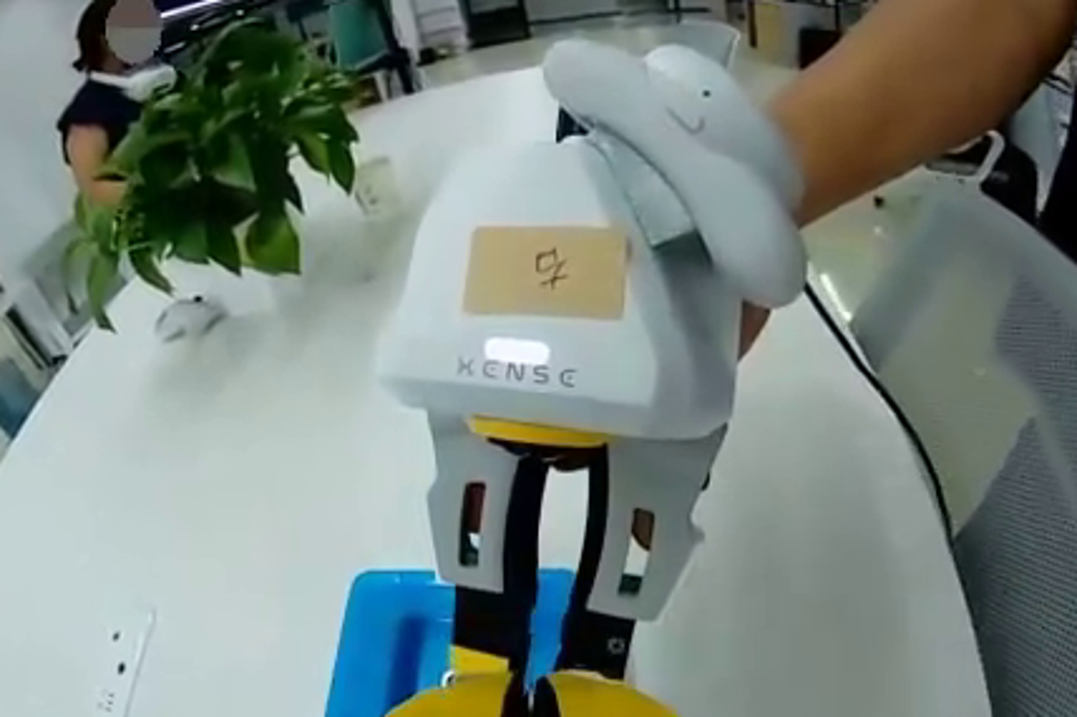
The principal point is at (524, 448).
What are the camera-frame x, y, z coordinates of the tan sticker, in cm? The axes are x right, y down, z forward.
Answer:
[0.0, -2.5, 8.0]
